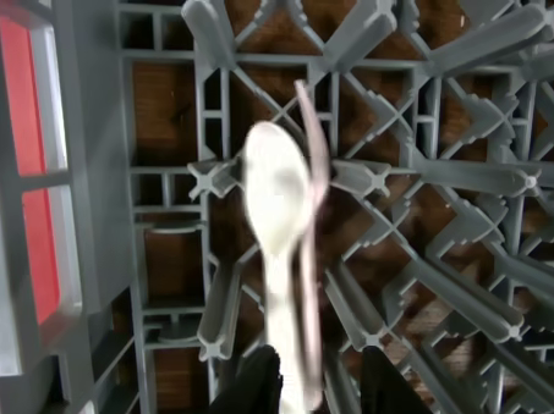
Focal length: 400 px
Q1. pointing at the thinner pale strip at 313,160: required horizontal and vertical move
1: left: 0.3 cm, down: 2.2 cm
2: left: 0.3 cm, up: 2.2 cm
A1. 2: left: 0.3 cm, up: 2.2 cm

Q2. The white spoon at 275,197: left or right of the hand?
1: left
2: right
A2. 1: left

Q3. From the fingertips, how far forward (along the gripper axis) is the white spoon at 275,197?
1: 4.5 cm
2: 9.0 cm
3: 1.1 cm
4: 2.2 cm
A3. 2: 9.0 cm

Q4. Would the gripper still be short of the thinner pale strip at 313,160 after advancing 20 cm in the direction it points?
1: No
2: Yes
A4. 1: No

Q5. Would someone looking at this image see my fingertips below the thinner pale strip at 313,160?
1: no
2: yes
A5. 2: yes

